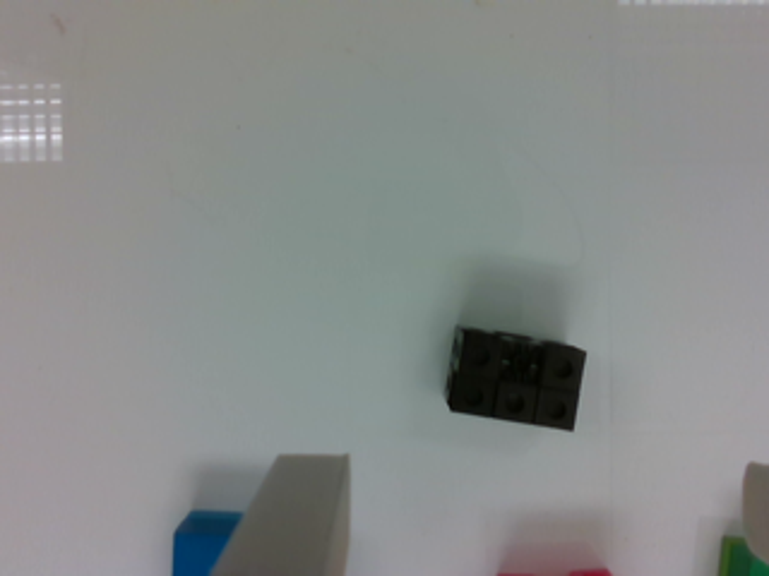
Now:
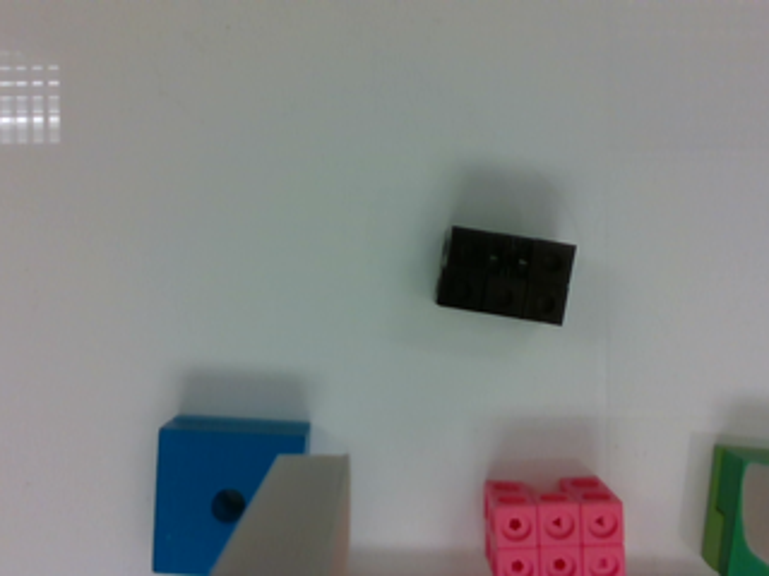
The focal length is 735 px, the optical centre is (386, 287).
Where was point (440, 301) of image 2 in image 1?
[452, 405]
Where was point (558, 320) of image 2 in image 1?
[570, 426]
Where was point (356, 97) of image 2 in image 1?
[366, 193]
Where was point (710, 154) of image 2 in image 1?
[717, 250]
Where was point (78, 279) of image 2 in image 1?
[90, 377]
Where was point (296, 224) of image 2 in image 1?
[307, 320]
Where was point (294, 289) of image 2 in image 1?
[305, 385]
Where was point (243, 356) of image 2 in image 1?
[255, 453]
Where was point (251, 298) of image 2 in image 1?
[262, 395]
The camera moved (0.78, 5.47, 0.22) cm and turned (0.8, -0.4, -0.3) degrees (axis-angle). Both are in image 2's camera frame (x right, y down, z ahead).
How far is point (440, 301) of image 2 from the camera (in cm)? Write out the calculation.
Match in image 1: (452, 405)
Lens distortion: small
With the camera's turn undone = (452, 405) rotated by (-0.8, 0.4, 0.3) degrees = (457, 416)
Disparity in y = 416 - 301 = 115 px
Pixels from centre = 416 - 287 = 129 px
Depth = (focal length * move down - pixels from centre * move ahead) / disparity = (735 * 5.47 - 129 * 0.22) / 115 = (4020.45 - 28.38) / 115 = 3992.07 / 115 = 34.7 cm
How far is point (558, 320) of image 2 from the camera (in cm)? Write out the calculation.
Match in image 1: (570, 426)
Lens distortion: small
With the camera's turn undone = (570, 426) rotated by (-0.8, 0.4, 0.3) degrees = (575, 438)
Disparity in y = 438 - 320 = 118 px
Pixels from centre = 438 - 287 = 151 px
Depth = (focal length * move down - pixels from centre * move ahead) / disparity = (735 * 5.47 - 151 * 0.22) / 118 = (4020.45 - 33.22) / 118 = 3987.23 / 118 = 33.8 cm
